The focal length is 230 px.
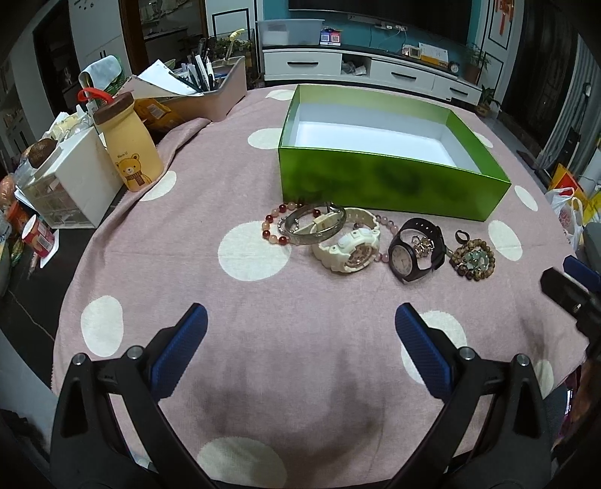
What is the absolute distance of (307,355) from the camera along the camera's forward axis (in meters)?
0.163

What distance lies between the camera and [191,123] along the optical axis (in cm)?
34.3

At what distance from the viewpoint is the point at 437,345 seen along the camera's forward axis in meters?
0.071

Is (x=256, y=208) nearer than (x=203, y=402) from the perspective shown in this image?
No

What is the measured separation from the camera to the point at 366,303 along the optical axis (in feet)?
0.614

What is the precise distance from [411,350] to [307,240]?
0.405 feet

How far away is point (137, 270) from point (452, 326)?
1.052 ft

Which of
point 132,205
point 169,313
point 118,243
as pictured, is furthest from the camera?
point 132,205

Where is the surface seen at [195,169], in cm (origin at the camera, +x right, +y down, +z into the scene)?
(-14.9, -9.9, 29.5)

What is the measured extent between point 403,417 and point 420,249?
0.157m

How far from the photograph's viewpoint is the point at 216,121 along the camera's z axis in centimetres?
38.5

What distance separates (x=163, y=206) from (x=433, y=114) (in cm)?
44.6

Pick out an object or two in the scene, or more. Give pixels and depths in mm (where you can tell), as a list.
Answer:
- tablecloth (301, 376): 153 mm
- silver bangle (314, 226)
- empty green box (391, 186): 217 mm
- brown bead bracelet (473, 260)
- red bead bracelet (271, 228)
- white drawer box (71, 181)

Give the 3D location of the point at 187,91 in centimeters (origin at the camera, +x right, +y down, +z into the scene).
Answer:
(-20.0, -26.0, 31.2)

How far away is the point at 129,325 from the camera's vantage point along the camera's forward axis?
0.545ft

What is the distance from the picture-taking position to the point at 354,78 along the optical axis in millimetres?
1480

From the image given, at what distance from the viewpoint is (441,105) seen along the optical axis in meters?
0.486

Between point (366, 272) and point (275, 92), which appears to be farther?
point (275, 92)
